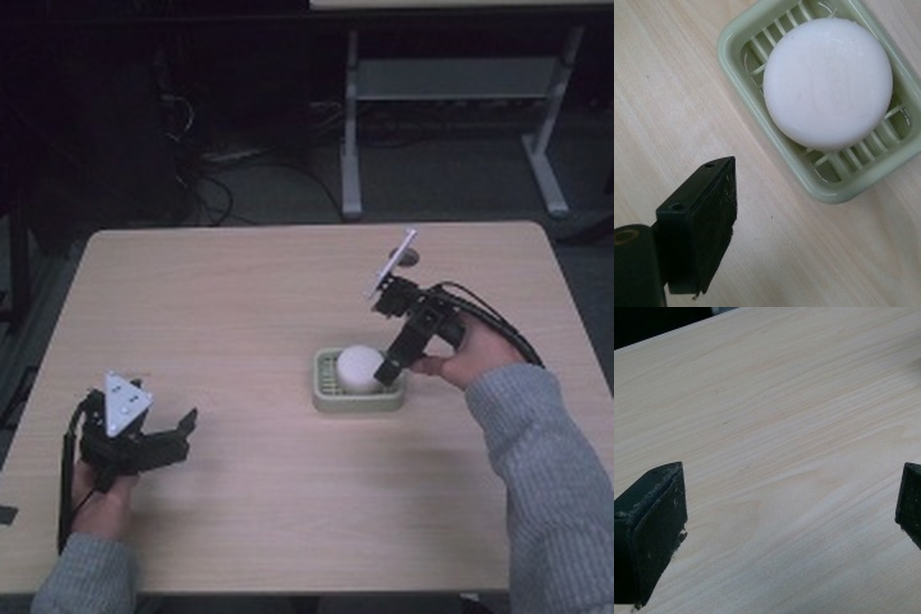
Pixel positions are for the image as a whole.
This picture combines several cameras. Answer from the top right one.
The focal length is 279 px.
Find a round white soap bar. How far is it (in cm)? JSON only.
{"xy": [828, 81], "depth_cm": 13.4}
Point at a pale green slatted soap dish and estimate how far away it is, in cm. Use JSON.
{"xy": [913, 136], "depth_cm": 15.5}
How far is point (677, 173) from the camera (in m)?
0.198
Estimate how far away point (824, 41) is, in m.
0.134
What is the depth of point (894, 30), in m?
0.182
